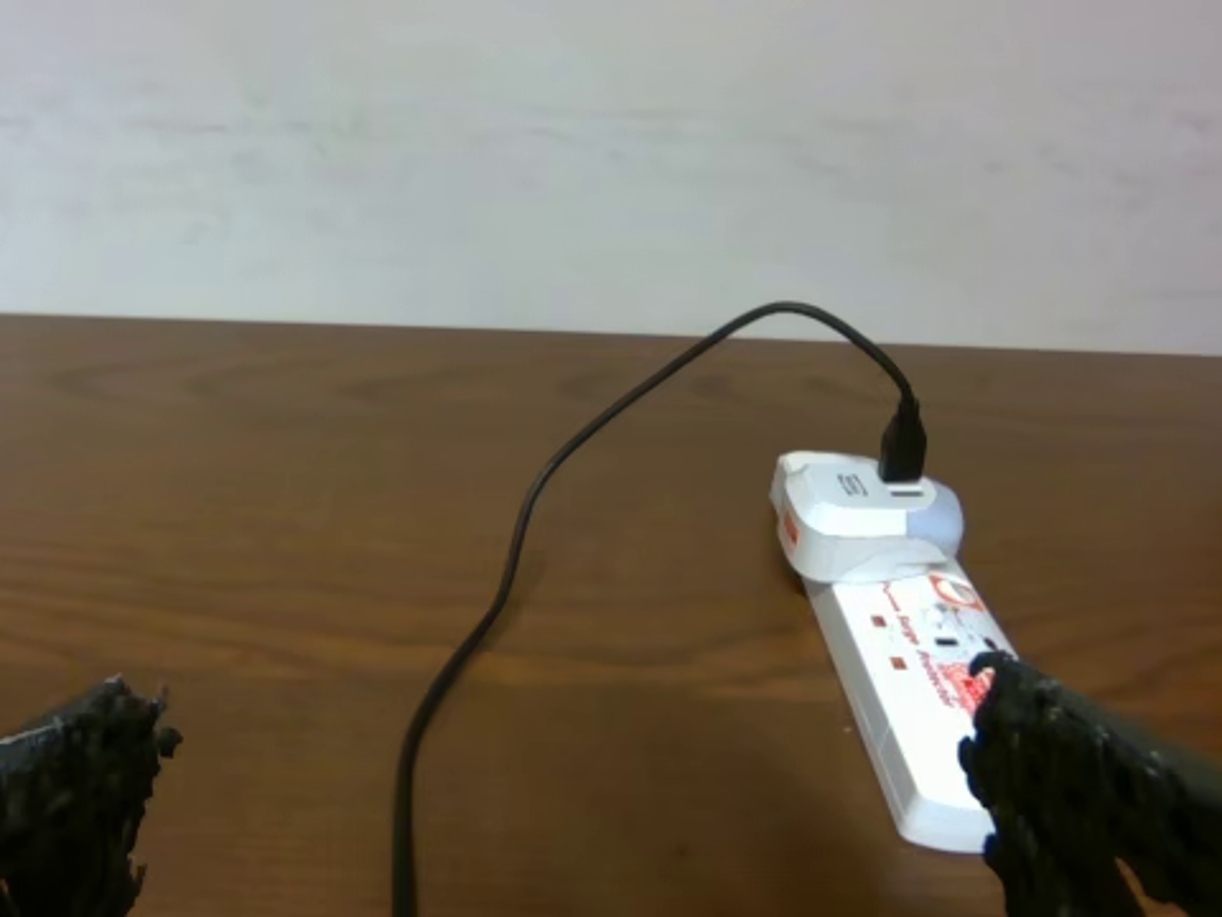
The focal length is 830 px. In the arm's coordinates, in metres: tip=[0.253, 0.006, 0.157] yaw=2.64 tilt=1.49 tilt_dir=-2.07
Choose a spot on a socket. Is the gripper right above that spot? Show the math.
Socket: pixel (912, 683)
Spot straight below the gripper: below the picture
Gap right in the picture ≈ 0.130 m
Gap up in the picture ≈ 0.149 m
Picture right, in the arm's axes = (cos(yaw), sin(yaw)) = (cos(2.64), sin(2.64)) = (-0.877, 0.481)
Picture up, in the arm's axes = (-sin(yaw), cos(yaw)) = (-0.481, -0.877)
Move = gap right * picture right + gap up * picture up = 0.130 * (-0.877, 0.481) + 0.149 * (-0.481, -0.877) = (-0.186, -0.068) m
Goal = tip + move = (0.253, 0.006) + (-0.186, -0.068) = (0.067, -0.062) m
Length of the move = sqrt((-0.186)^2 + (-0.068)^2) = 0.198 m
Lined up (within 0.02 m)? 0.198 >= 0.02, so no
